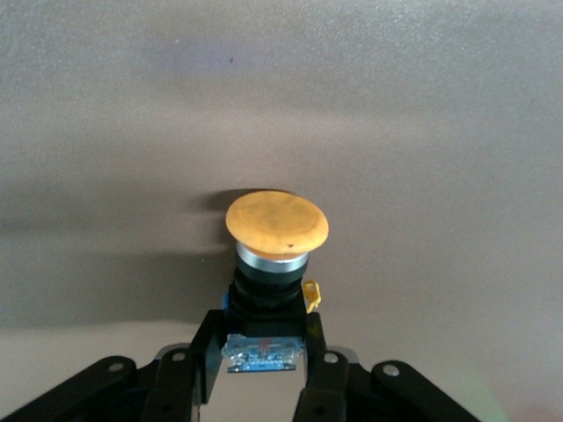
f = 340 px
**Question:** By how much does the camera's distance to the surface at (256, 288) exceed its distance to the surface at (118, 396)?
**Answer:** 3.2cm.

**Question:** Relative to the camera, is the surface at (540, 269) farther off than the round orange cap seen at (276, 222)?
**Answer:** Yes.

**Question:** Distance of the surface at (372, 80) from the lens?
**Answer:** 12.6cm.

**Question:** how far away is the surface at (355, 355) from the round orange cap seen at (276, 222)
**Answer:** 10.3cm.

**Question:** am i right that the surface at (296, 68) is further from camera than the surface at (517, 101)
**Answer:** No.

